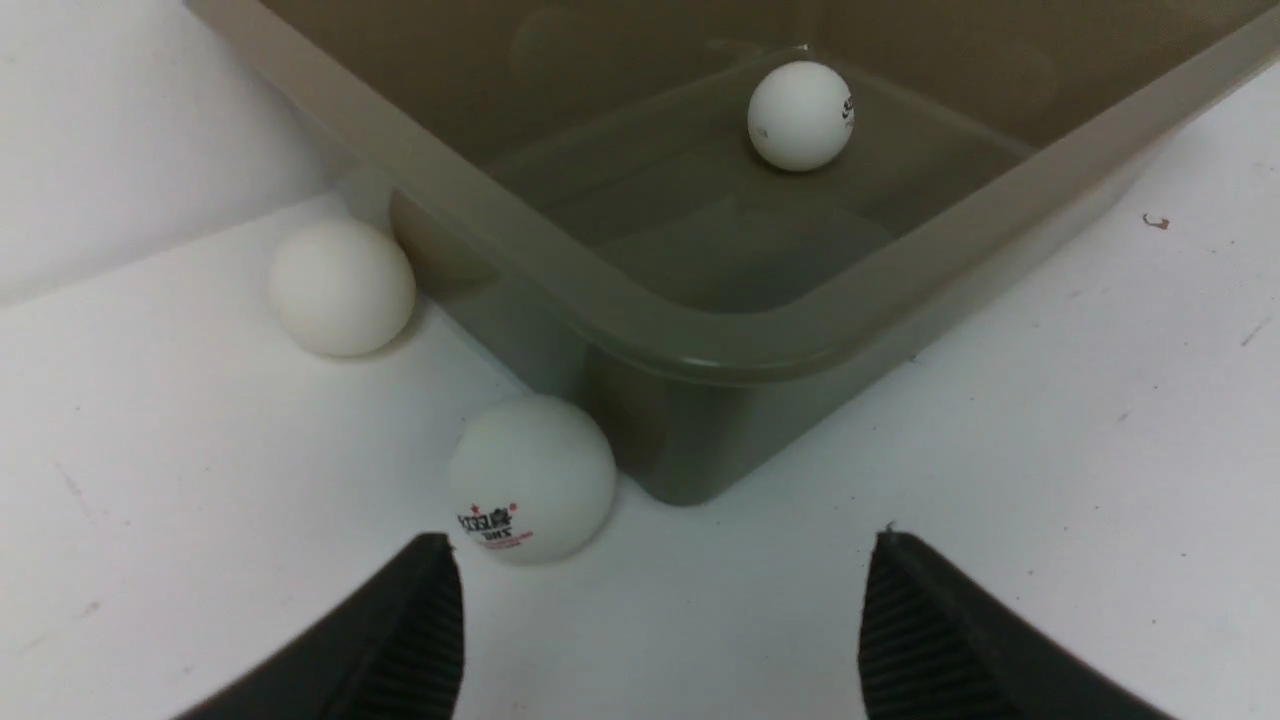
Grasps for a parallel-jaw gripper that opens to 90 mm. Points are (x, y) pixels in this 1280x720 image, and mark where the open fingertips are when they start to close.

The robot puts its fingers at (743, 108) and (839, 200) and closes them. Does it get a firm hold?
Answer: Yes

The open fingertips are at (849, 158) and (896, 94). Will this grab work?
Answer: No

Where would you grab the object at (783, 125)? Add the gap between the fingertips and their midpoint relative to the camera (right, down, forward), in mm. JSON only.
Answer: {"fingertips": [[716, 136], [871, 164]], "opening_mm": 62, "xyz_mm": [59, -87, 357]}

